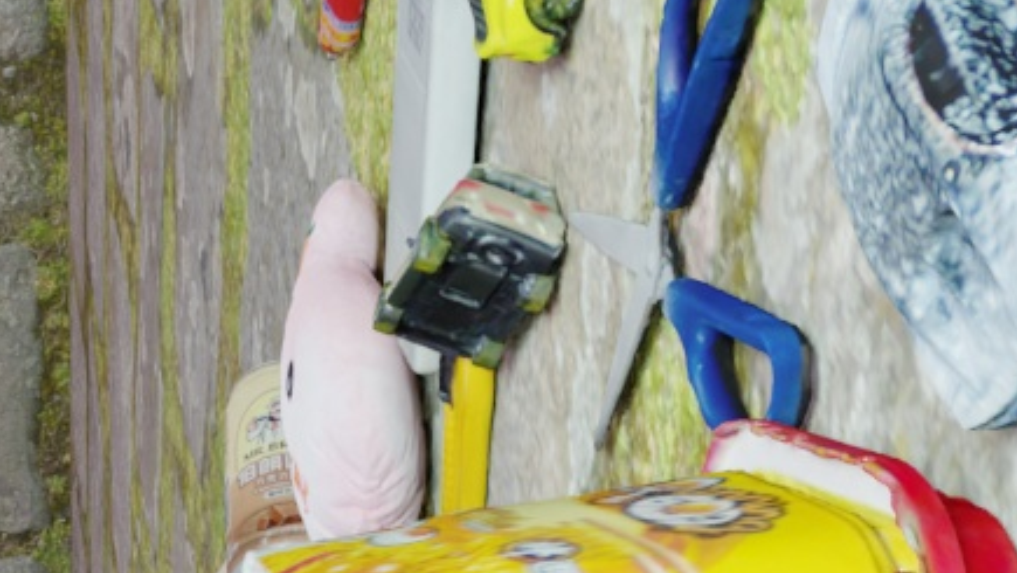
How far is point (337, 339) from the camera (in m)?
0.801
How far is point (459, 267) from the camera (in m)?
0.633
